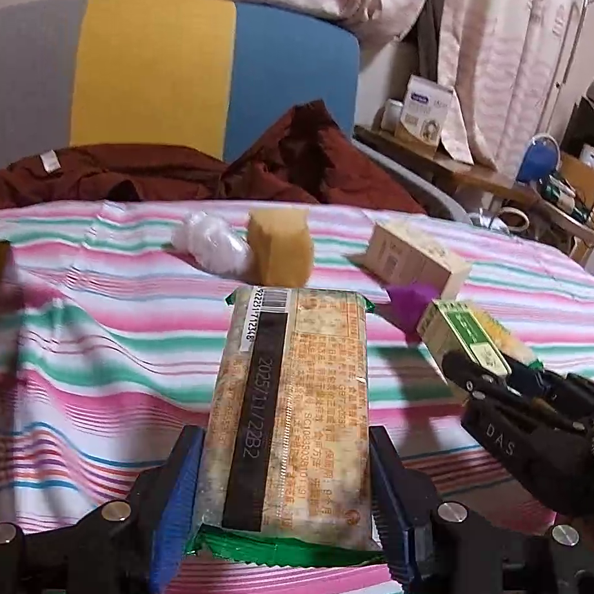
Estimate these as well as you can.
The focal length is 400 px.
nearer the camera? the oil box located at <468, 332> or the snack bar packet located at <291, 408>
the snack bar packet
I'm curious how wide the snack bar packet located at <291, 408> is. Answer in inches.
1.9 in
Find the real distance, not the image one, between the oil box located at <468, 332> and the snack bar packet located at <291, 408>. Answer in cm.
17.7 cm
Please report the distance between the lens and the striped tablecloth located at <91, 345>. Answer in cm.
21.8 cm
